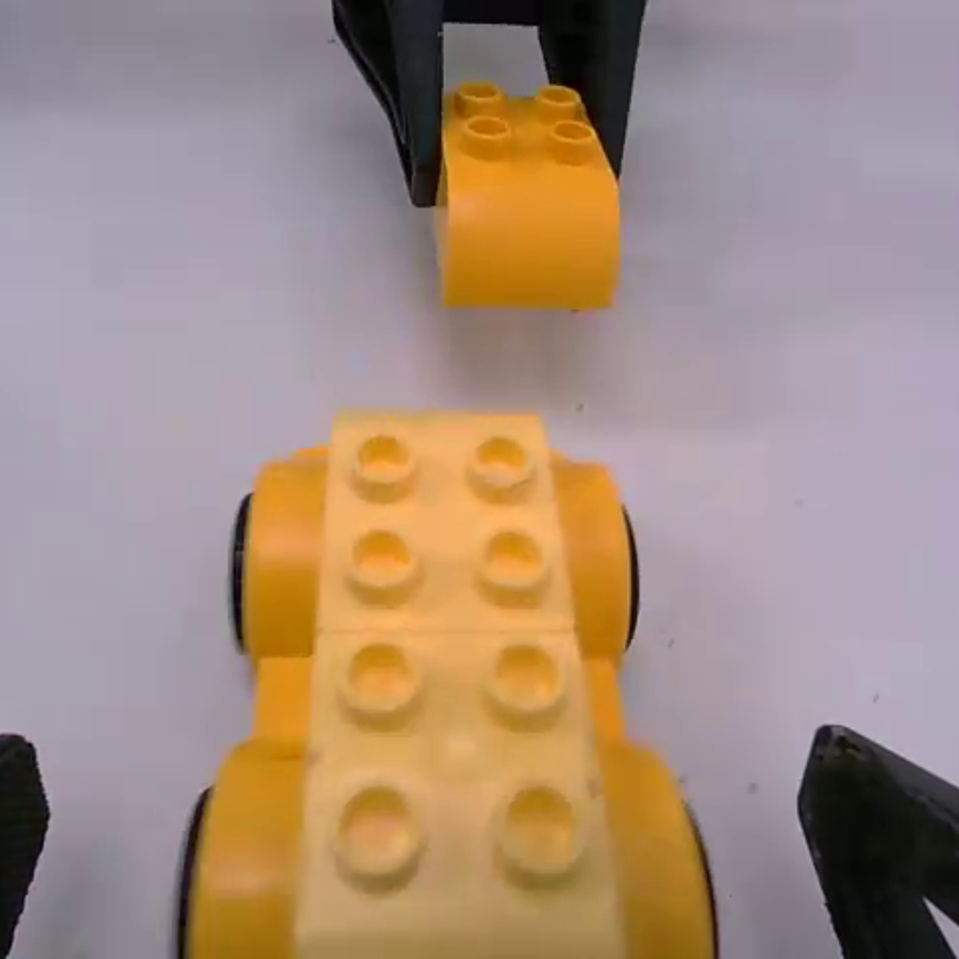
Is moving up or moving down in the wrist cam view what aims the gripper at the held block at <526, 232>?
Up

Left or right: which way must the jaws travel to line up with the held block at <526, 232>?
Right

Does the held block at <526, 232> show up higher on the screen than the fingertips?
Yes

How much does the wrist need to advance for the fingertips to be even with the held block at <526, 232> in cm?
Approx. 7.8 centimeters

